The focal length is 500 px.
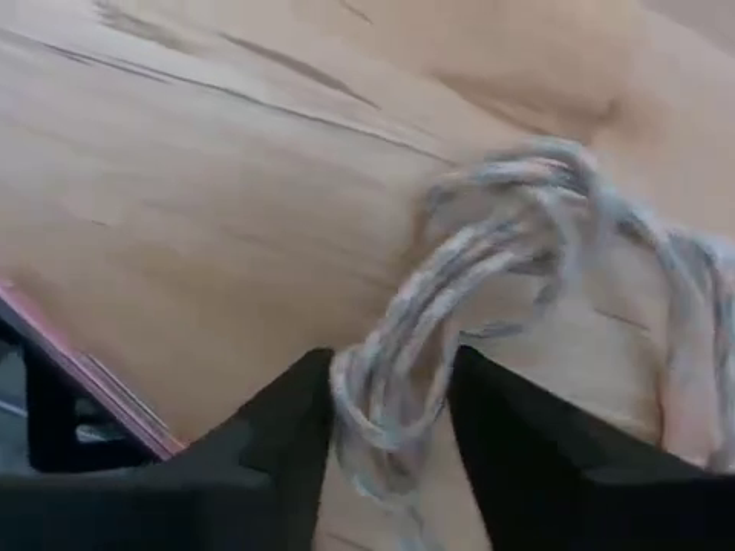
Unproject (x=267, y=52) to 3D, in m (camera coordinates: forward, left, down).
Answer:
(0.083, 0.017, -0.038)

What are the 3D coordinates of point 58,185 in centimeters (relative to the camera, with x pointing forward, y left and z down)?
(7.9, 5.2, -1.5)

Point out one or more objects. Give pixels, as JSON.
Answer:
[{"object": "pale cord", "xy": [506, 276]}]

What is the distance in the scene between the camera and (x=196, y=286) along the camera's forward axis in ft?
0.283

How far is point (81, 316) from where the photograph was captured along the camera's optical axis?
3.27 inches

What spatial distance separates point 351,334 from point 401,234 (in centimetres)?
2.1

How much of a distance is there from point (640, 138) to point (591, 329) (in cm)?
4.0

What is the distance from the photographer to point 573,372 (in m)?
0.106

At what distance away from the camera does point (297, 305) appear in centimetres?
9.0

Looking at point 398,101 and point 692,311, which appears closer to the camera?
point 398,101

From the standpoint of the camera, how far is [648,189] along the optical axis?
102mm

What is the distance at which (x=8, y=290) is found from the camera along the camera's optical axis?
0.079 m

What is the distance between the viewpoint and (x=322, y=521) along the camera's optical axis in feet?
0.324

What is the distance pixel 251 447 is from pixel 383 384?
41 mm

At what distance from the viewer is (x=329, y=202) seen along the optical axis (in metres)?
0.088
